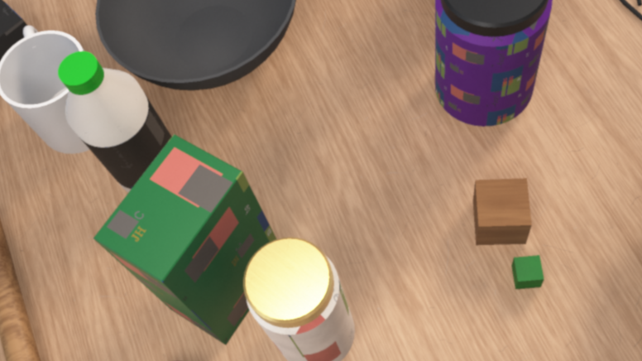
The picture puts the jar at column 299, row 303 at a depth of 471 mm.
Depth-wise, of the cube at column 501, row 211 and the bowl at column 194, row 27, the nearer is the cube.
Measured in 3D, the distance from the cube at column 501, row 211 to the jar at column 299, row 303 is 197 mm.
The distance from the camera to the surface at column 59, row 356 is 621 mm.
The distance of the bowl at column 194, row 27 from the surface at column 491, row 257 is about 367 mm.
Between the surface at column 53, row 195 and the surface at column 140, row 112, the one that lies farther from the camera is the surface at column 53, row 195.
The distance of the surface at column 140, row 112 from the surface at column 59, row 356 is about 214 mm.
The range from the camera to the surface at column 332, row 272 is 495 mm.
